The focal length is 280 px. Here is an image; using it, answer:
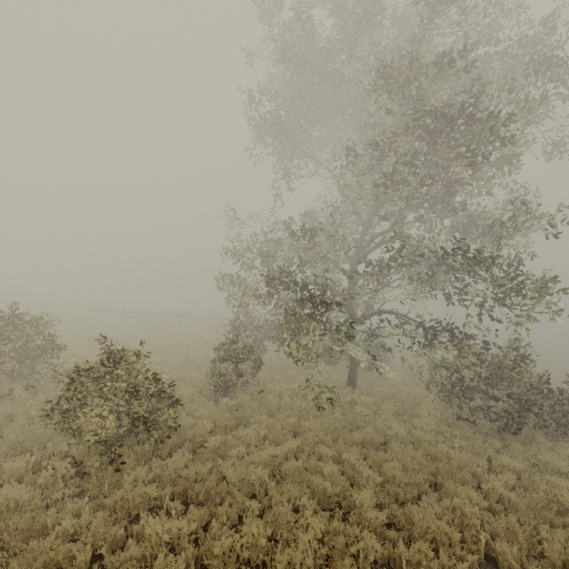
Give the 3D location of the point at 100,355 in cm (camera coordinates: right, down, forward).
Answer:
(-484, 186, 750)

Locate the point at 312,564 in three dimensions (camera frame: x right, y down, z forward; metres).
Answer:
(0.47, 4.66, 4.74)

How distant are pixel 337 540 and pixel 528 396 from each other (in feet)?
36.0

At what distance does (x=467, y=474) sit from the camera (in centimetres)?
782

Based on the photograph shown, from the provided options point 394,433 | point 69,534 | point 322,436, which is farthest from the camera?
point 394,433

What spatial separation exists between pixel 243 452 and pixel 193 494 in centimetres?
183

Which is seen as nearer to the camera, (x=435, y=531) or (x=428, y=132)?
(x=435, y=531)

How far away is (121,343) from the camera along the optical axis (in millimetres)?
17922

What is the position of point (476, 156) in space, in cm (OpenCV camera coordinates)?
(492, -330, 730)

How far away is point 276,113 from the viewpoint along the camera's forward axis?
1287 centimetres

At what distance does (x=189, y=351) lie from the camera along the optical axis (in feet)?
61.9

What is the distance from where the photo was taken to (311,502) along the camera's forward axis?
6.23m

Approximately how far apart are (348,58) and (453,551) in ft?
46.2

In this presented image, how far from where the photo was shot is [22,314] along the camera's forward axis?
35.1 ft

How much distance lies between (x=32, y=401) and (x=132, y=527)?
670 centimetres

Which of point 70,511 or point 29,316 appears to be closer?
point 70,511

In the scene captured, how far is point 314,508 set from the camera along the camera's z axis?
622cm

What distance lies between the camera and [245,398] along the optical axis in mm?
11242

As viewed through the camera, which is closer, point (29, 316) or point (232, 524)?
point (232, 524)

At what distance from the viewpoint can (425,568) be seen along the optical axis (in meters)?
5.05

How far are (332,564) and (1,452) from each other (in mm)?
7445

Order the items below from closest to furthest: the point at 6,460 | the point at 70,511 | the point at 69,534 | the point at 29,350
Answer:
the point at 69,534 < the point at 70,511 < the point at 6,460 < the point at 29,350

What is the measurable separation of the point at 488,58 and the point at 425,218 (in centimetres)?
677
